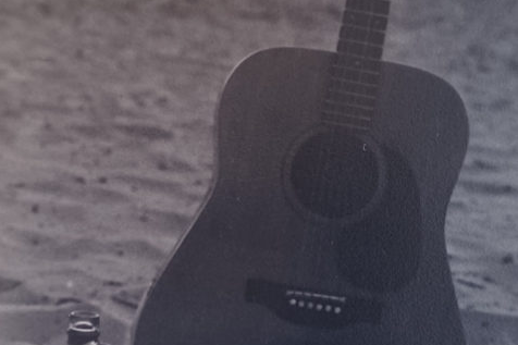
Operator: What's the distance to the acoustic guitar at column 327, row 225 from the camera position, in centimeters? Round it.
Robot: 182 centimeters.
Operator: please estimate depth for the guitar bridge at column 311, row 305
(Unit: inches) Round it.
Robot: 72 inches.
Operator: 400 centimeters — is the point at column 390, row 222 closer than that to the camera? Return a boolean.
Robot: True
